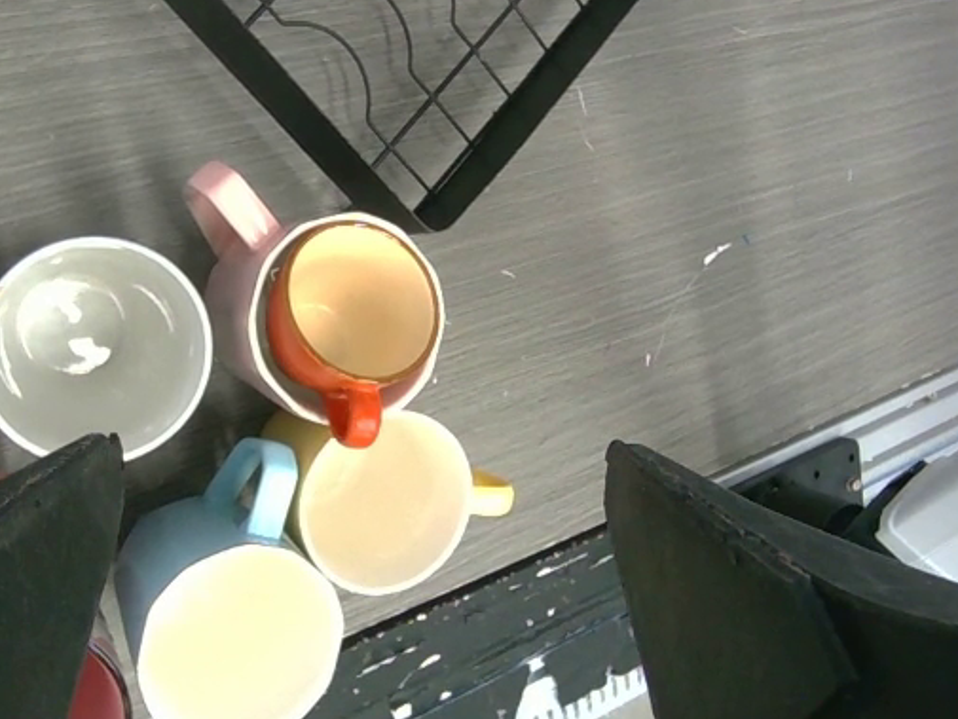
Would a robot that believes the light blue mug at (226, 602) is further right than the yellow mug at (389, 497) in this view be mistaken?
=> yes
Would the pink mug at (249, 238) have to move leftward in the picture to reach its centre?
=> no
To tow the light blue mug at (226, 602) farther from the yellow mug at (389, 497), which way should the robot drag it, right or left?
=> left
